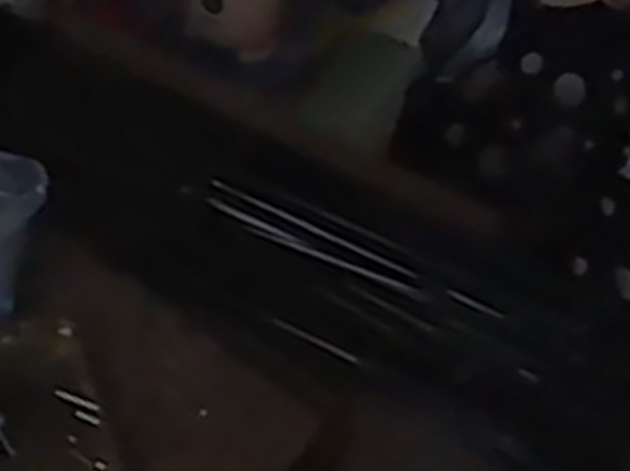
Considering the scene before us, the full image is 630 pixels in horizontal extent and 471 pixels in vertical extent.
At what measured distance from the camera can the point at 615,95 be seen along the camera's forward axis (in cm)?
144.0

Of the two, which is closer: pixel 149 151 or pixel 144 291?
pixel 144 291

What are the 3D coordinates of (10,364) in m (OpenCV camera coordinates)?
(-0.153, 0.065, 0.627)

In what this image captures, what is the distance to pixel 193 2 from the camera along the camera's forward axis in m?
0.96

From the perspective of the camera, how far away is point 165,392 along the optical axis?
63.8 cm

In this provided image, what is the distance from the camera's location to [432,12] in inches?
53.97

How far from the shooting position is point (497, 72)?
144.6 cm

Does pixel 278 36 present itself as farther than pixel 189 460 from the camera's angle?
Yes

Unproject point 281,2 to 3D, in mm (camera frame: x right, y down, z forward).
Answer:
(-24, -175, 943)

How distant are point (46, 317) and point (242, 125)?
200mm

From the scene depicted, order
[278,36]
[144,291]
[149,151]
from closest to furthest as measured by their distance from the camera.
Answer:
[144,291] → [149,151] → [278,36]

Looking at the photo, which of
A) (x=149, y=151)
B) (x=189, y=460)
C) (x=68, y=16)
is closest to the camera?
(x=189, y=460)

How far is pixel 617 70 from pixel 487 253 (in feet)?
2.51

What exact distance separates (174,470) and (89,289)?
0.385ft

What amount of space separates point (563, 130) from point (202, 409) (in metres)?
0.93

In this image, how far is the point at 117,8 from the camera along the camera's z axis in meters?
0.93

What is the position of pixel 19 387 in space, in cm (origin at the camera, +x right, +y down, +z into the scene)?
(-14.6, 7.6, 61.8)

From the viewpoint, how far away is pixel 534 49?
1418mm

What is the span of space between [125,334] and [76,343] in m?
0.03

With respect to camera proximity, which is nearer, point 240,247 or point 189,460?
point 189,460

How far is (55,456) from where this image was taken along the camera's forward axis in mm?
594

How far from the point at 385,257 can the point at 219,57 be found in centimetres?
31.6

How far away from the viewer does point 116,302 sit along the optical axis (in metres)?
0.67
